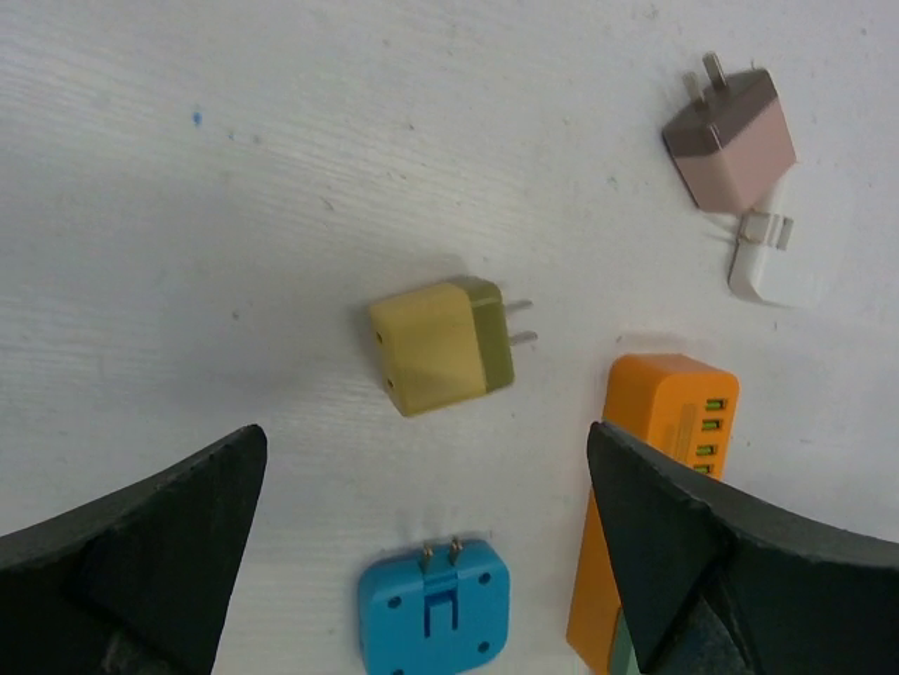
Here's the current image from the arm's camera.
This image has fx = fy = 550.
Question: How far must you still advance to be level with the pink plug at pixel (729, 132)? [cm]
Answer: 12.3

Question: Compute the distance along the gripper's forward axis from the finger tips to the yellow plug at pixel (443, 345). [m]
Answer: 0.044

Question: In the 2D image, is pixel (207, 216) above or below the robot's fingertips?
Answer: Above

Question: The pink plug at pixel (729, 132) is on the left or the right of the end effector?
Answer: right

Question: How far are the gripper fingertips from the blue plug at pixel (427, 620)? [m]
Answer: 0.122

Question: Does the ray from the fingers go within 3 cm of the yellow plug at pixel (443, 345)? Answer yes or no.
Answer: Yes

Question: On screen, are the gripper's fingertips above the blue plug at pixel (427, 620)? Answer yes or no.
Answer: Yes

